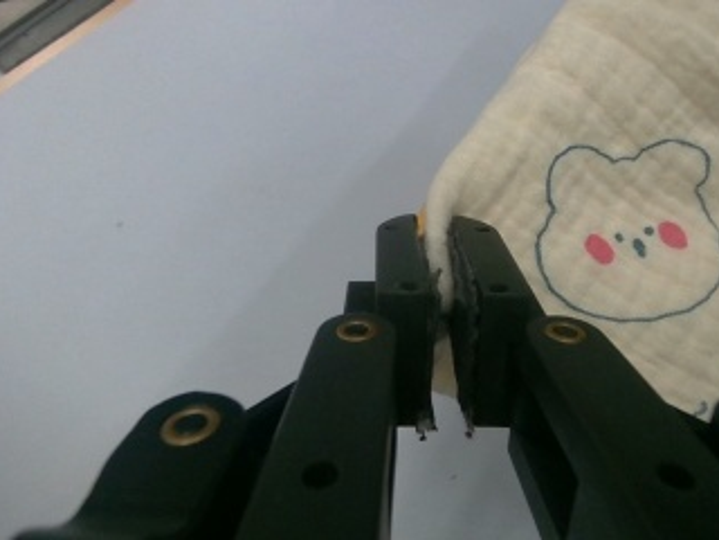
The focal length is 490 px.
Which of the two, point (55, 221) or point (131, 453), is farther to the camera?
point (55, 221)

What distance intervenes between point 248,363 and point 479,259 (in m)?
0.137

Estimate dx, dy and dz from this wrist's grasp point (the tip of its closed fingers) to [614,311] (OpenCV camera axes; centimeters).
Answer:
(7.5, 1.9, 5.6)

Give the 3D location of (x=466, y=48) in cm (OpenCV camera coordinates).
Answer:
(6.0, -12.4, 26.8)

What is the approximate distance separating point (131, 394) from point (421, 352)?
6.43 inches

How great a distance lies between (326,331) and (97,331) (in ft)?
0.591

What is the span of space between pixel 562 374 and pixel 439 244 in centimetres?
5.6

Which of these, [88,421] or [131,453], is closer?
[131,453]

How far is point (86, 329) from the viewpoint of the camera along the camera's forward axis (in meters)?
0.223

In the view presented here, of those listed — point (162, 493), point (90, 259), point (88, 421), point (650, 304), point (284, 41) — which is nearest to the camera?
point (162, 493)

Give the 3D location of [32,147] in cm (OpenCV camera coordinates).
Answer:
(-17.4, -6.6, 27.5)

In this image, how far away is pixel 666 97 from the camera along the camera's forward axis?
17.8 cm

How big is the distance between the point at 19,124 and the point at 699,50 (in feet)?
1.097

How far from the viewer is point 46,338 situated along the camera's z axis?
223 mm

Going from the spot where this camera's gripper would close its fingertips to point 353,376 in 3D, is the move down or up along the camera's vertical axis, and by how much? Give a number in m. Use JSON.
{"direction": "down", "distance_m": 0.019}

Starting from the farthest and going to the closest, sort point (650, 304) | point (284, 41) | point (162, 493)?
point (284, 41) → point (650, 304) → point (162, 493)

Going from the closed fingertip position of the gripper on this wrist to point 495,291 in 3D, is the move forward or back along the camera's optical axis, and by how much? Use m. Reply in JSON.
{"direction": "back", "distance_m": 0.022}

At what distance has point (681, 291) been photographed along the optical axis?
6.62 inches

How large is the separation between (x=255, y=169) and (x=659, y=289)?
0.189 meters

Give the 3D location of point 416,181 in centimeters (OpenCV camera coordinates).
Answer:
(2.8, -4.3, 23.5)

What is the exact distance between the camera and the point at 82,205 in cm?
25.4

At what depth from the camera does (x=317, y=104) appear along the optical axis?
10.39 inches

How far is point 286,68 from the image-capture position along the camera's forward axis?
10.94 inches

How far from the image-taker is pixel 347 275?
0.217m

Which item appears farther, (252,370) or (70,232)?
(70,232)

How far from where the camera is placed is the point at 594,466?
5.2cm

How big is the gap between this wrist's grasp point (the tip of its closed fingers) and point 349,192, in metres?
0.135
